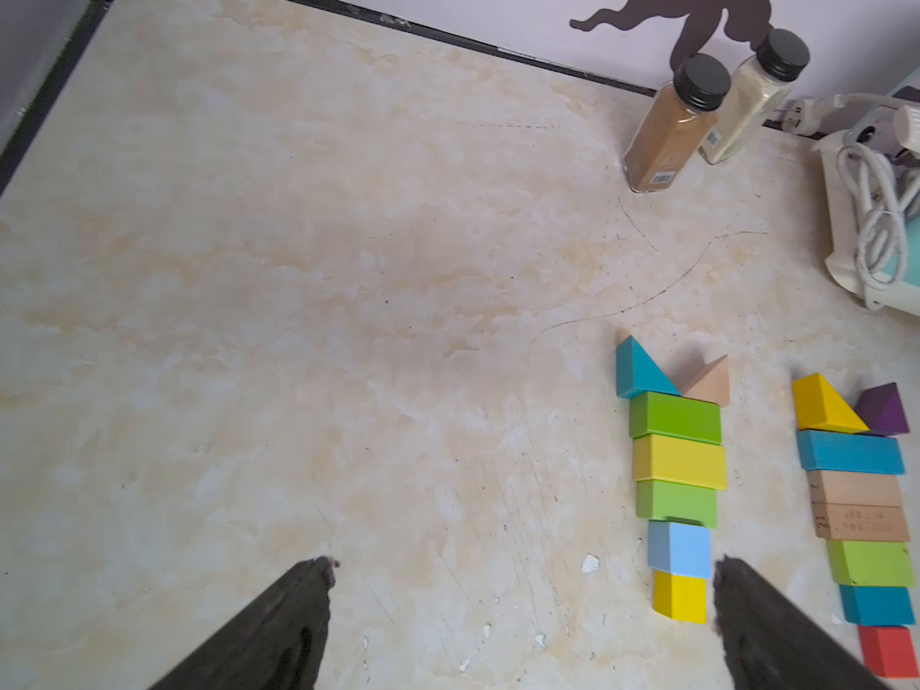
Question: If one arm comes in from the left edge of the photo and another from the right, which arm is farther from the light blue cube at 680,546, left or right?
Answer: left

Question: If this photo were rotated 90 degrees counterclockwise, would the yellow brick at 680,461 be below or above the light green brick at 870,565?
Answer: below

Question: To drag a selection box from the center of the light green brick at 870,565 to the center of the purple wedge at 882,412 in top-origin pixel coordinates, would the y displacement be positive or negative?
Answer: negative

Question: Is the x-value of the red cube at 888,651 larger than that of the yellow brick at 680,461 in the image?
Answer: yes

